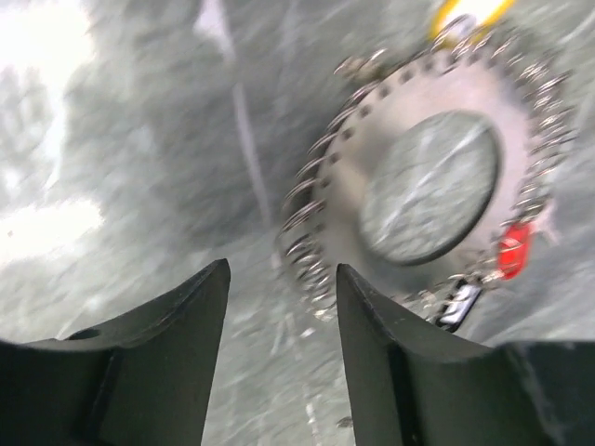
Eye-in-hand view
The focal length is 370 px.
Relative to the end effector, the red tag falls on the right.
Relative to the end effector, the yellow-tagged key falls on the right.
